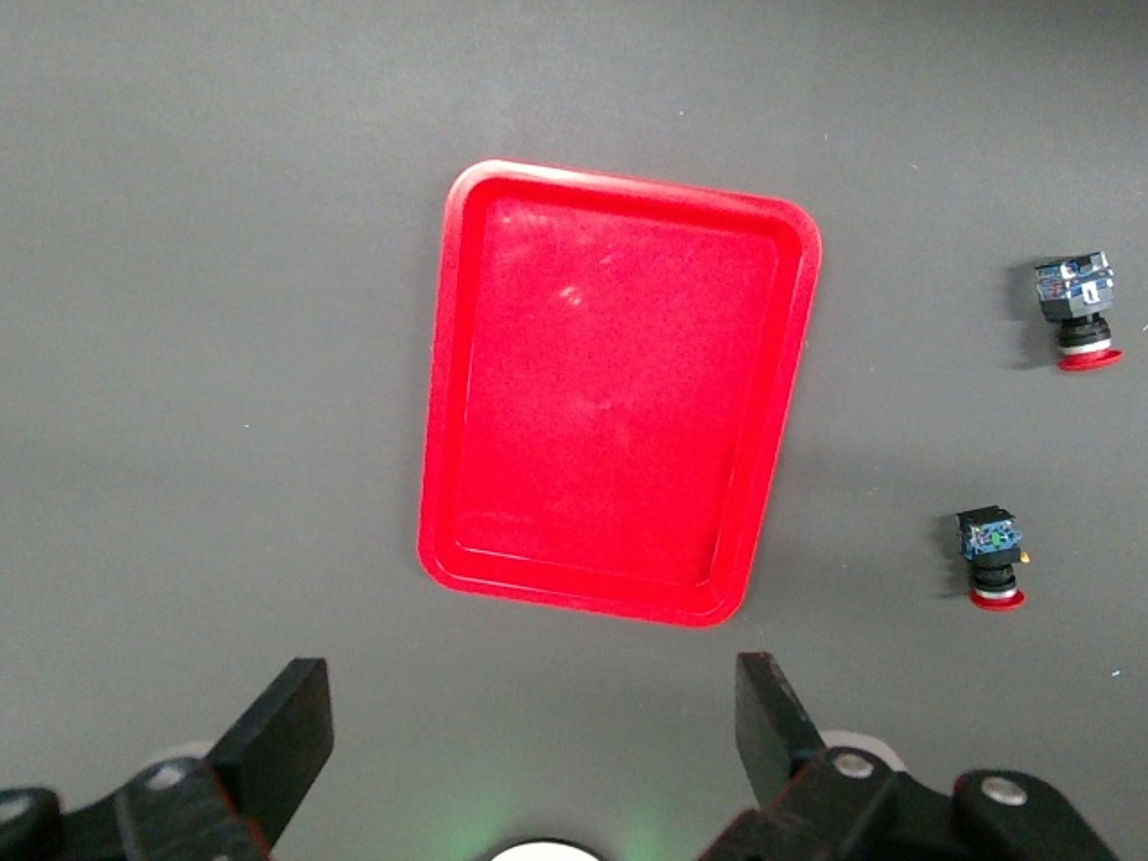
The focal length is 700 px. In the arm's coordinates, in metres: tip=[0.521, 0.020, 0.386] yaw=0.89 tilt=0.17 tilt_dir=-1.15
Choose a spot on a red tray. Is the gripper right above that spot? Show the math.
Red tray: at (619, 395)
Spot straight below the gripper: (603, 399)
Gap right in the image ≈ 0.012 m
Gap up in the image ≈ 0.002 m
Image right, in the arm's axes = (cos(yaw), sin(yaw)) = (cos(0.89), sin(0.89)) = (0.629, 0.777)
Image up, in the arm's axes = (-sin(yaw), cos(yaw)) = (-0.777, 0.629)
Move = gap right × image right + gap up × image up = 0.012 × (0.629, 0.777) + 0.002 × (-0.777, 0.629) = (0.006, 0.011) m
New position = tip + move = (0.521, 0.020) + (0.006, 0.011) = (0.527, 0.031) m
Distance to move = √(0.006² + 0.011²) = 0.013 m
Lined up (within 0.02 m)? 0.013 < 0.02, so yes
